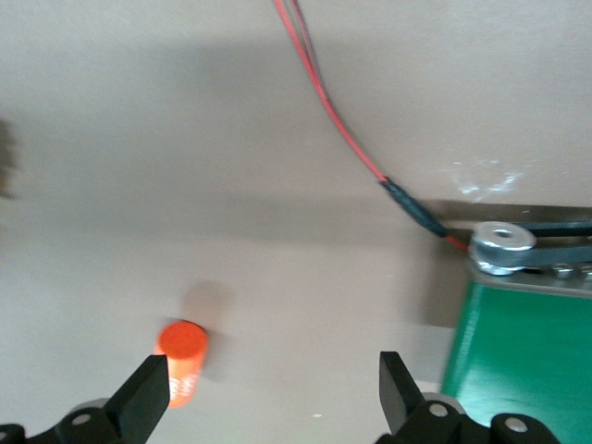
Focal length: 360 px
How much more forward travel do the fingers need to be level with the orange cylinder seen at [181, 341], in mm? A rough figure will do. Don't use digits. One hundred sixty-eight millimetres.
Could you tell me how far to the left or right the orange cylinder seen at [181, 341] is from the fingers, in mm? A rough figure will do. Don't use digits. Left one hundred one millimetres.
